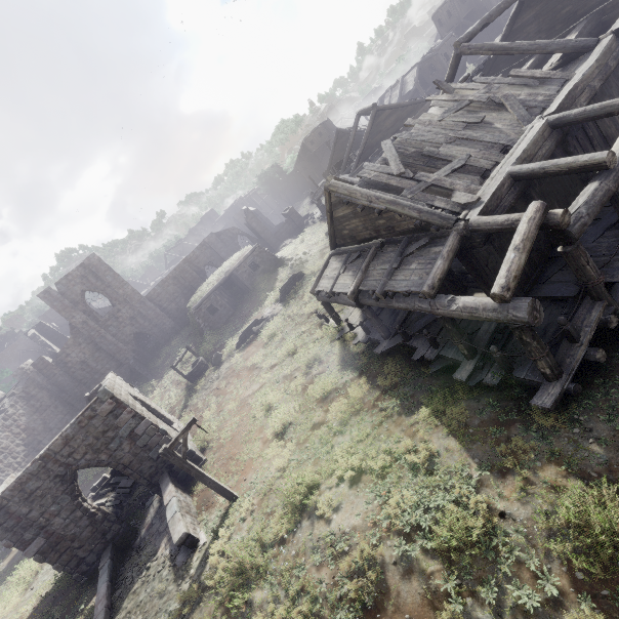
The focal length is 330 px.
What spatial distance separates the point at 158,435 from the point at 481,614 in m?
13.5

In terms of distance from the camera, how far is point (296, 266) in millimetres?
28062

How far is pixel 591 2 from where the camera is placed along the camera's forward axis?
13.8 m

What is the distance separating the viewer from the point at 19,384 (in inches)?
1112

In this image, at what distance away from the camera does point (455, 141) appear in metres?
11.6

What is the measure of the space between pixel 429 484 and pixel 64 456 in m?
14.0

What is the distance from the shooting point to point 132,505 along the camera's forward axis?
16.9 m

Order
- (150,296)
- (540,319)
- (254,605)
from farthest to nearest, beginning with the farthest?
(150,296)
(254,605)
(540,319)

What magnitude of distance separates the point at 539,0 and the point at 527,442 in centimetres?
1993

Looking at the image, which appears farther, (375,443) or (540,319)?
(375,443)

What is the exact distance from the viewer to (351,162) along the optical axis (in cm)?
3043

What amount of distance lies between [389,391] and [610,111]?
34.2 feet

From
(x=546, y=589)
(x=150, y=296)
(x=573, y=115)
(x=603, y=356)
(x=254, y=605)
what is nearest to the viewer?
(x=546, y=589)

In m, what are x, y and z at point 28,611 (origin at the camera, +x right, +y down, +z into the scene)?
(-11.87, 12.71, 14.30)

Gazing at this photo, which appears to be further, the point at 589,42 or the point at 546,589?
the point at 589,42

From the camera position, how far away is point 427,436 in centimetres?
919

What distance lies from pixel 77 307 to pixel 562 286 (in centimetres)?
3615

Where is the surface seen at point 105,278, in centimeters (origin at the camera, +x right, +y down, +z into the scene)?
(-1971, -307, 3182)

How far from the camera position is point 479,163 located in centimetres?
1070

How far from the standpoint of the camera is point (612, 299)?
7895mm

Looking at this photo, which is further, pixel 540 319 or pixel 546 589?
pixel 540 319

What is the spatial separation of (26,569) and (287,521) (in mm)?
17587

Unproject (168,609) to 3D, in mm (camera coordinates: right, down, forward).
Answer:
(-4037, 8579, 9664)
